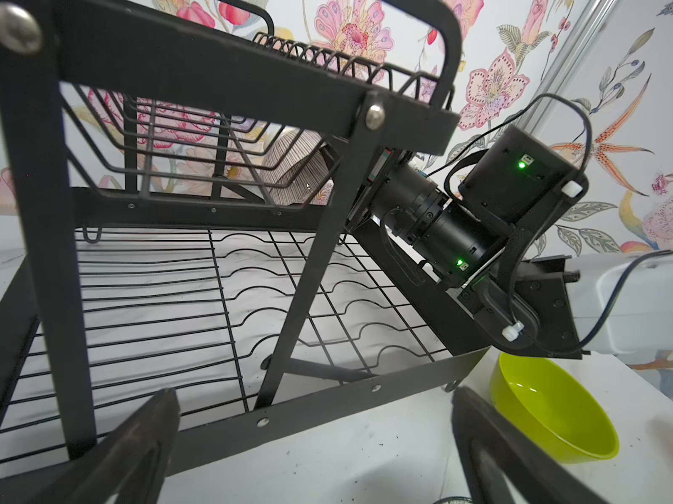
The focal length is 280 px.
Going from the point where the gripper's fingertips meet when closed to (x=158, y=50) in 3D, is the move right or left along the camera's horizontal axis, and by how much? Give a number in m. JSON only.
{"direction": "left", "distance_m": 0.037}

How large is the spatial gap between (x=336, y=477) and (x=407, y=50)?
1.896 feet

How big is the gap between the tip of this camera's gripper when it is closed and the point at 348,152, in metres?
0.085

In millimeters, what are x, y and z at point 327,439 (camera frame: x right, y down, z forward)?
(-9, 154, 251)

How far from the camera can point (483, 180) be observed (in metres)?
0.229

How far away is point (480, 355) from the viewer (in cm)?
30.8

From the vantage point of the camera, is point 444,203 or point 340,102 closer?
point 340,102

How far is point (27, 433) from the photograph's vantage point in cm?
17.8

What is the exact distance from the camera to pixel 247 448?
21.6 centimetres

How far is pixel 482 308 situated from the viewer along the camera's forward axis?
23.5 cm

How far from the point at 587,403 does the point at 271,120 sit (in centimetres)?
43.1

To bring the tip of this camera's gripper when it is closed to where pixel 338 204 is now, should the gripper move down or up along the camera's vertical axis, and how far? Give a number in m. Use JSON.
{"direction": "up", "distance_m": 0.067}

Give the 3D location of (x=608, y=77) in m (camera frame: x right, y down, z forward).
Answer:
(0.534, -0.323, 0.594)

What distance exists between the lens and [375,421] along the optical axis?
28.1 centimetres

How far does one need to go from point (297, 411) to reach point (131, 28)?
217mm

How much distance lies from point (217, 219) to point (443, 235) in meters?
0.294

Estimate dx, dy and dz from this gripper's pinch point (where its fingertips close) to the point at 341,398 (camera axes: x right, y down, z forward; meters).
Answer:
(0.011, 0.058, 0.131)

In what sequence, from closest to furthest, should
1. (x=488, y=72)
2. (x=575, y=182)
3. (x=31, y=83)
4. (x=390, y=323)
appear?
(x=31, y=83), (x=575, y=182), (x=390, y=323), (x=488, y=72)

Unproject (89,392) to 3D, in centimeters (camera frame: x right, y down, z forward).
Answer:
(-10.8, 5.8, 11.7)

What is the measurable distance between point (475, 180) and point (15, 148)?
0.255 m

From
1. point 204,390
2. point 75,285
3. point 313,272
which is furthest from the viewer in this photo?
point 204,390

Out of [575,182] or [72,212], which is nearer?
[72,212]

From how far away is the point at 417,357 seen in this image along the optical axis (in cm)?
34.2

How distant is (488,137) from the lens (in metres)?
0.690

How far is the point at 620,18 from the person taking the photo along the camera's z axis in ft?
1.895

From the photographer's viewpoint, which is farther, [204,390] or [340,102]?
[204,390]
